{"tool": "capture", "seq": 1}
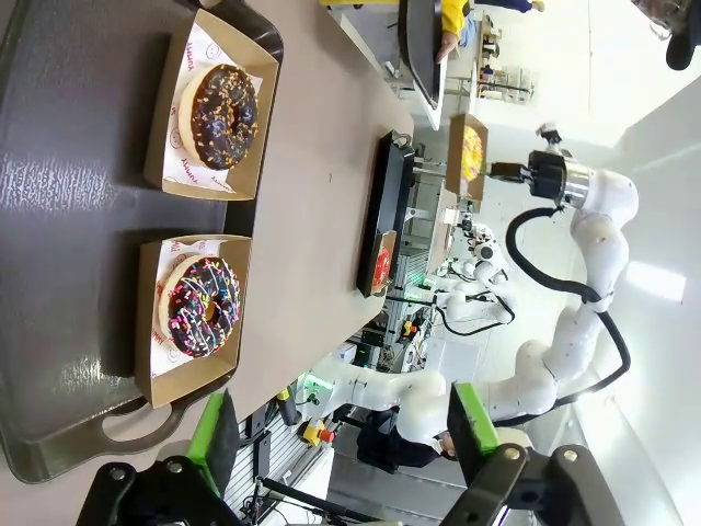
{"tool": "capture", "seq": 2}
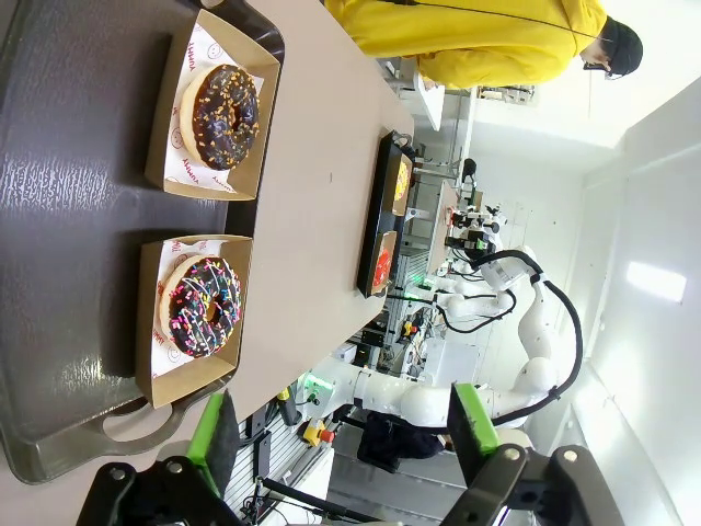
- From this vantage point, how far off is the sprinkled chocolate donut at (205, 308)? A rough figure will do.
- Around 0.3 metres
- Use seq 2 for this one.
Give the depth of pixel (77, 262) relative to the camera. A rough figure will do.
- Around 0.2 metres
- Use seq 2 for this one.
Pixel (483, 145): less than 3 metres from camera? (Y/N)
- N
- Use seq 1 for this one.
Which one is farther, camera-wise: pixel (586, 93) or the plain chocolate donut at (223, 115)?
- Pixel (586, 93)
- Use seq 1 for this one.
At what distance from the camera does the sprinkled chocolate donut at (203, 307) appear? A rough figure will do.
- Around 0.3 metres
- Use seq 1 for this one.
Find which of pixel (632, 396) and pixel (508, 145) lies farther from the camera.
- Pixel (508, 145)
